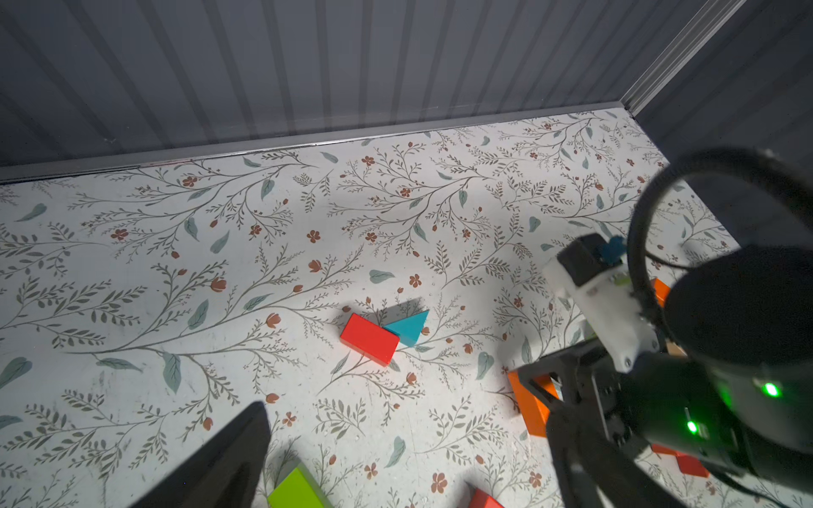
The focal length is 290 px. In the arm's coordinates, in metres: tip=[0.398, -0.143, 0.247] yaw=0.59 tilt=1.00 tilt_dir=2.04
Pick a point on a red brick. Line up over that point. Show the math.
Red brick: at (369, 339)
Going straight down, the gripper lands at: (366, 422)
Gap right in the picture: about -0.003 m
Gap up in the picture: about 0.072 m
Picture right, in the arm's axes = (cos(yaw), sin(yaw)) = (cos(0.59), sin(0.59)) = (0.831, 0.556)
Picture up, in the arm's axes = (-sin(yaw), cos(yaw)) = (-0.556, 0.831)
Move = gap right * picture right + gap up * picture up = -0.003 * (0.831, 0.556) + 0.072 * (-0.556, 0.831) = (-0.043, 0.058) m
New position = tip + move = (0.398, -0.143) + (-0.043, 0.058) = (0.355, -0.085) m
Distance to move = sqrt((-0.043)^2 + 0.058^2) = 0.072 m
Lined up to begin with (within 0.02 m)? 0.072 >= 0.02, so no
